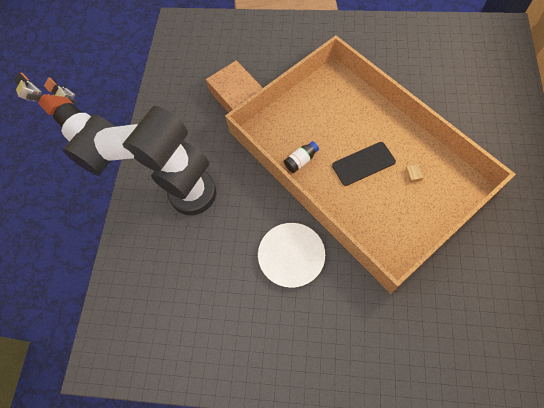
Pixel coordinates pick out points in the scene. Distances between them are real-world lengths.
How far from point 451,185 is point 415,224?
14.6cm

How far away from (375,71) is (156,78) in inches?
24.98

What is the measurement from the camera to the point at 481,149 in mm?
1035

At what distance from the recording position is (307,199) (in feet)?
3.35

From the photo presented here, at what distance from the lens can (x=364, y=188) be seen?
1.09 meters

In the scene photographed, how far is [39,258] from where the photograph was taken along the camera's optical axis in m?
1.95

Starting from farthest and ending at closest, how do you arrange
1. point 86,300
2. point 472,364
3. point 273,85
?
point 273,85, point 86,300, point 472,364

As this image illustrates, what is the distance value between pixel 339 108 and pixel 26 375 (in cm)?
162.6

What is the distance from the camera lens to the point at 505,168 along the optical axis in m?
1.01

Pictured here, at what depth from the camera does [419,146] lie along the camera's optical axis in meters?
1.13

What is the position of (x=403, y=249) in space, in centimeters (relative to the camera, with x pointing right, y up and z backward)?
(31.3, -10.8, -102.0)

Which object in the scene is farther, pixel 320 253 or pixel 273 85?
pixel 273 85

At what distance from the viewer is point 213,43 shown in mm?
1323

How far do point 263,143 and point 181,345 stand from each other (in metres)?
0.55

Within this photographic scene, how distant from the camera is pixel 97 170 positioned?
0.93 metres

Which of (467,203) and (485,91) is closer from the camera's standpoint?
(467,203)

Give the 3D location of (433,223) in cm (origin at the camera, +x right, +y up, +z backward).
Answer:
(39.2, -4.7, -104.2)

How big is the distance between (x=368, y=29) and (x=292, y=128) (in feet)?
1.40

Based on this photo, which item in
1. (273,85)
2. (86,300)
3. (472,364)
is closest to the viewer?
(472,364)

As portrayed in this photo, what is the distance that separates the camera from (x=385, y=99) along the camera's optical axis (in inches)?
47.15

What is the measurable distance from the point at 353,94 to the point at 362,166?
237 millimetres

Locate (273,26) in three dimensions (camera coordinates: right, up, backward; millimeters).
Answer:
(3, 552, -1337)

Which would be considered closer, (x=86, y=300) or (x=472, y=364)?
(x=472, y=364)
